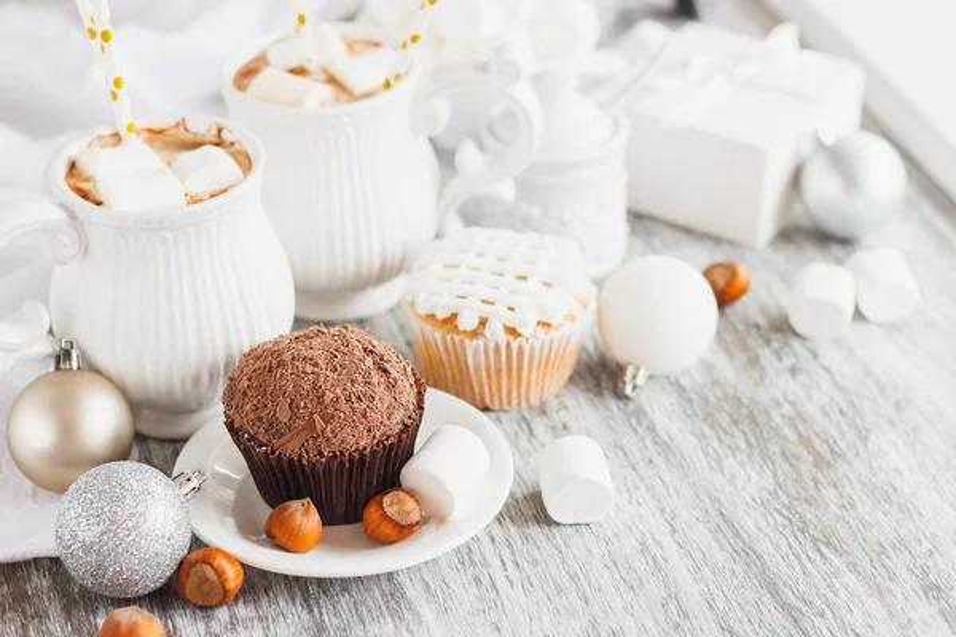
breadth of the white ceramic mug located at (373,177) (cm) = 10.3
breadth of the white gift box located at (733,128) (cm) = 11.6
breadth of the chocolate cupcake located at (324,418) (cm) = 7.0
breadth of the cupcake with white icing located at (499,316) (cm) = 7.1
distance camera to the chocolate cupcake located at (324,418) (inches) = 25.4
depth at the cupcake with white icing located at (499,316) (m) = 0.707
